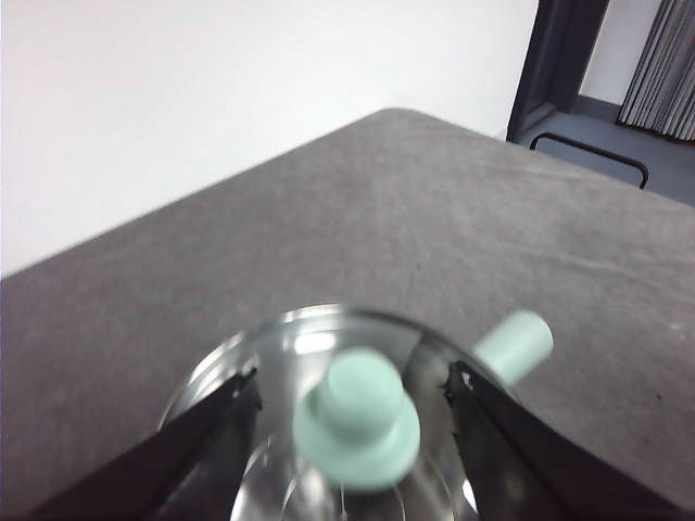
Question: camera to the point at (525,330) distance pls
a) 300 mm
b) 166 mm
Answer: a

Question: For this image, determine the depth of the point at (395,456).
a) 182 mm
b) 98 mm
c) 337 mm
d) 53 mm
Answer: a

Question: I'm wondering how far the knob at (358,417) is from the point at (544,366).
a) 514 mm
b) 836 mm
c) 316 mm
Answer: c

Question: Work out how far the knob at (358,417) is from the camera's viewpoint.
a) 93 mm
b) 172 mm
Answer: b

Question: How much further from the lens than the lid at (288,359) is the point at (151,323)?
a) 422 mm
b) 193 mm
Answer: b

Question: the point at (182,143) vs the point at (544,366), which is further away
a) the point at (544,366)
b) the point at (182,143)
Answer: b

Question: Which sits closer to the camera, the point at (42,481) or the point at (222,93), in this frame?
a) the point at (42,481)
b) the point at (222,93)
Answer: a

